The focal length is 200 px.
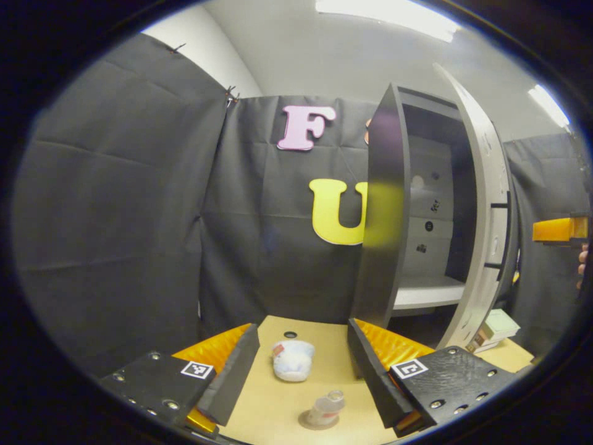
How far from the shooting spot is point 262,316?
910 millimetres

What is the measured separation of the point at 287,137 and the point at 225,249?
716mm

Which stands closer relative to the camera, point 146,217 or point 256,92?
point 146,217

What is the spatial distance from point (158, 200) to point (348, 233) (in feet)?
2.718

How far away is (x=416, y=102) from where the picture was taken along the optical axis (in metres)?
0.383

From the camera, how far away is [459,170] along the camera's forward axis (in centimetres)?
56.6

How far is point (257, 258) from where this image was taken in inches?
35.74

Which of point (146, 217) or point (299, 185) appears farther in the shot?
point (299, 185)

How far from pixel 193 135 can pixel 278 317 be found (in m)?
1.117

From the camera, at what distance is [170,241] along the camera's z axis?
71.5 cm

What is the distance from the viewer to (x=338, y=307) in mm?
870

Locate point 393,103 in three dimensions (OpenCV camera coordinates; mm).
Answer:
(262, -372, 398)

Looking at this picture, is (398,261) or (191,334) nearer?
(398,261)

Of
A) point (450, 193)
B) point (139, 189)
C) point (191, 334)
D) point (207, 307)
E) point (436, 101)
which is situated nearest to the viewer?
point (436, 101)

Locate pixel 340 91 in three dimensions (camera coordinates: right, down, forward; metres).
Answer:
(0.555, -1.966, 2.022)

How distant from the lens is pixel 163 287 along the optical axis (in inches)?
25.83

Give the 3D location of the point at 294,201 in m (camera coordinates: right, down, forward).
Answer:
(-0.010, -0.108, 0.900)

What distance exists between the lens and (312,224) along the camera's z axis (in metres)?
0.887

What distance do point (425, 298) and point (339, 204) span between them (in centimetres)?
58.4

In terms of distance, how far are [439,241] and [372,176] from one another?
0.404m

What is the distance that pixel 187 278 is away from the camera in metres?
0.791

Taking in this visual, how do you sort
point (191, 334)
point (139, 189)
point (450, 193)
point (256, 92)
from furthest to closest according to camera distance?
point (256, 92)
point (191, 334)
point (450, 193)
point (139, 189)

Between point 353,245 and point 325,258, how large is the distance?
0.147m
